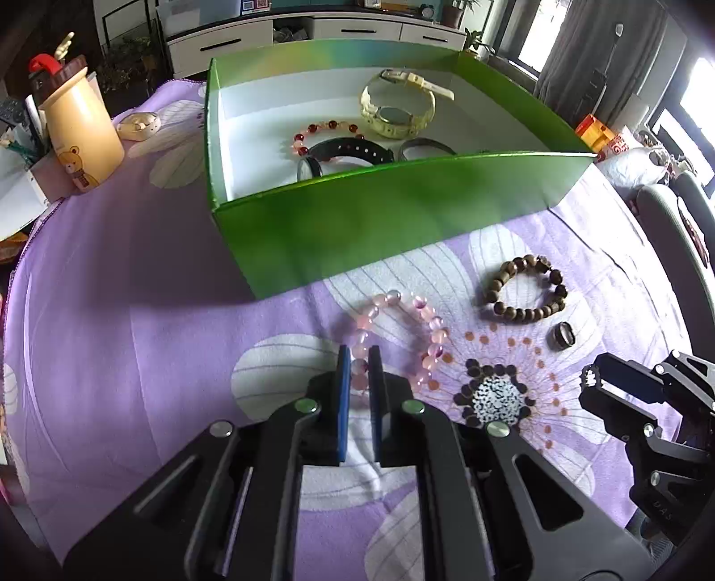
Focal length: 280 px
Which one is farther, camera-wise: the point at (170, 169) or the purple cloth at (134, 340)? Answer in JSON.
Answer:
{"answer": "point at (170, 169)"}
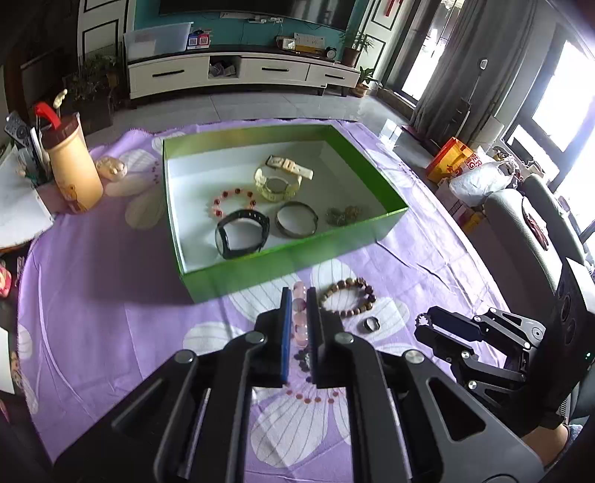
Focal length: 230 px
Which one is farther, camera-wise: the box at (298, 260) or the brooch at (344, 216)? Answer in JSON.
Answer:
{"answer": "brooch"}
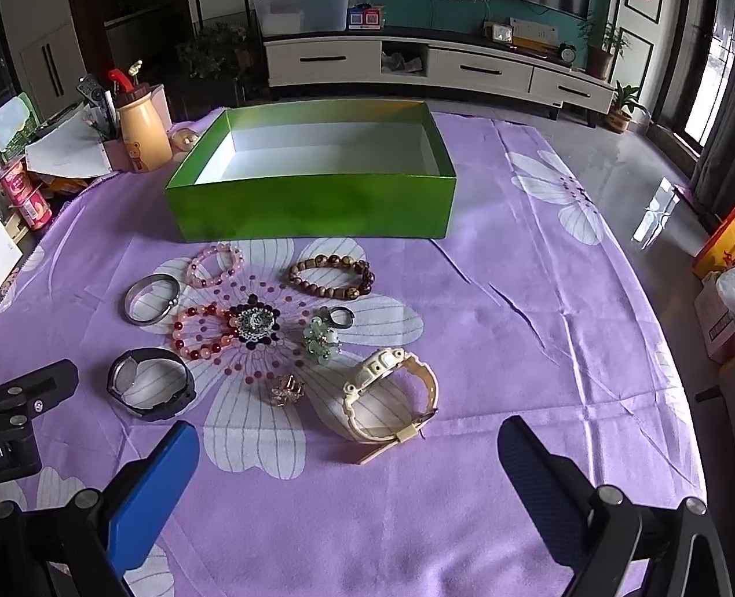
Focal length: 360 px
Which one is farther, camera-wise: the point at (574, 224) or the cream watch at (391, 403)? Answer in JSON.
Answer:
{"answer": "point at (574, 224)"}
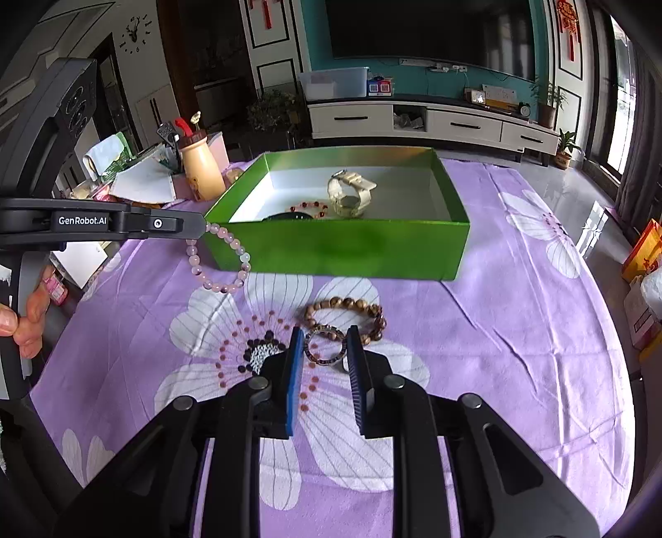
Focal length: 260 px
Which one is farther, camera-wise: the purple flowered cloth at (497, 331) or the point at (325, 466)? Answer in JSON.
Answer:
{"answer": "purple flowered cloth at (497, 331)"}
